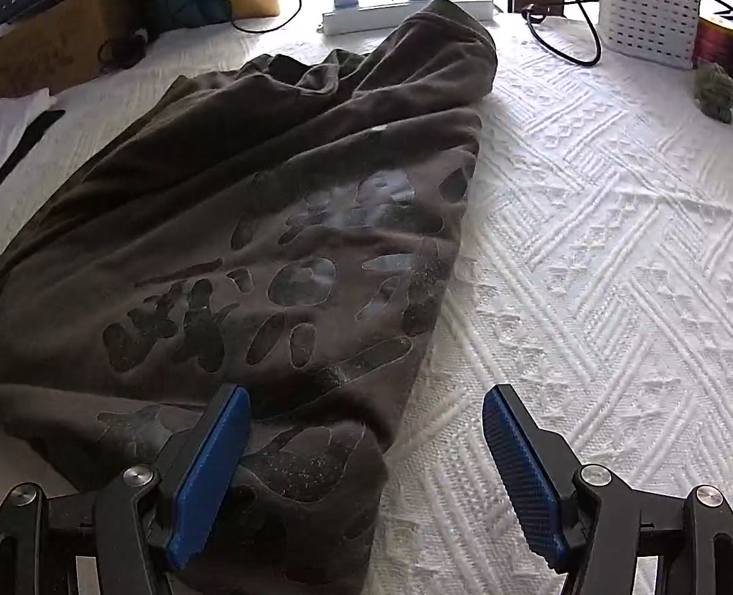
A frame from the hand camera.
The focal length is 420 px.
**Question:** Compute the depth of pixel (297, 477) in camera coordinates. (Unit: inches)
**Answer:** Approx. 4.0 in

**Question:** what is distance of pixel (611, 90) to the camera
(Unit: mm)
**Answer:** Approx. 250 mm

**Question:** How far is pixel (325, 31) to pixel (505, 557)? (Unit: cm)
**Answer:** Approx. 44.2 cm

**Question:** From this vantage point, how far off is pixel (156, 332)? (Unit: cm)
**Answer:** Approx. 13.7 cm

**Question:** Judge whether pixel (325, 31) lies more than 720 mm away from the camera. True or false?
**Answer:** False

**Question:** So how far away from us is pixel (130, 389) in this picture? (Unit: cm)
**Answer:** Approx. 12.7 cm

